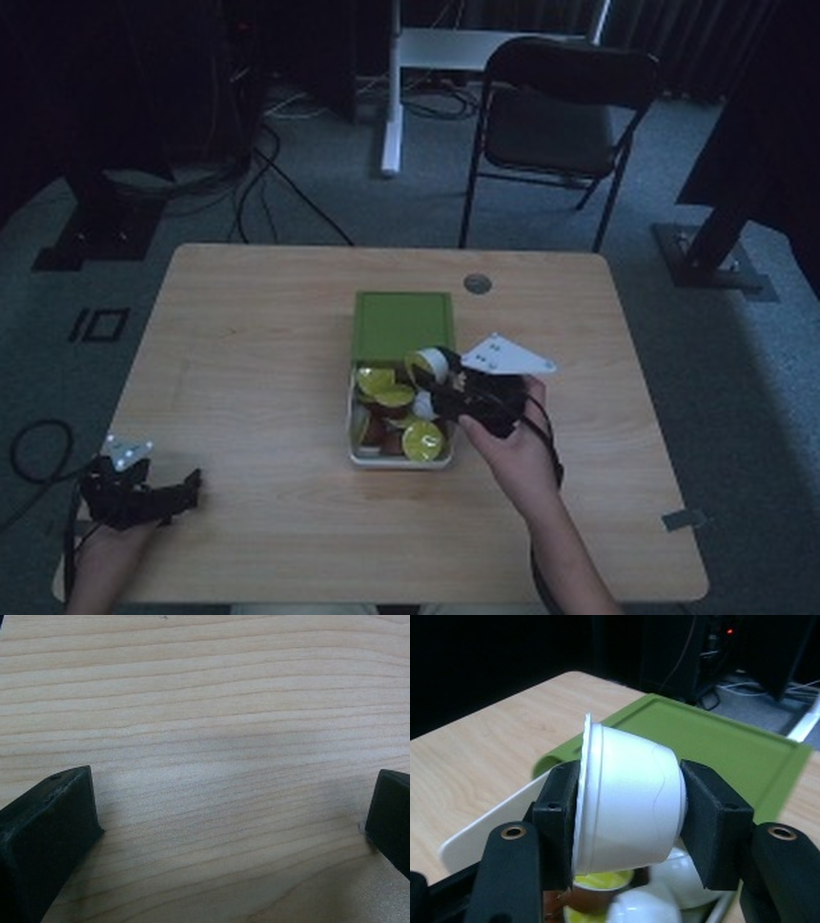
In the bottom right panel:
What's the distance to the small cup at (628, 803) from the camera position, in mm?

Looks like 80 millimeters.

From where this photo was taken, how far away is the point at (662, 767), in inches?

Around 3.5 inches.

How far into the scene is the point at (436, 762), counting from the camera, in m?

Roughly 0.403 meters.

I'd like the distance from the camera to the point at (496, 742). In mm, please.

Roughly 441 millimeters.

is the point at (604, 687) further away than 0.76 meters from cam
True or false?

false

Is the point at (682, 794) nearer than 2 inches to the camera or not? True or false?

false

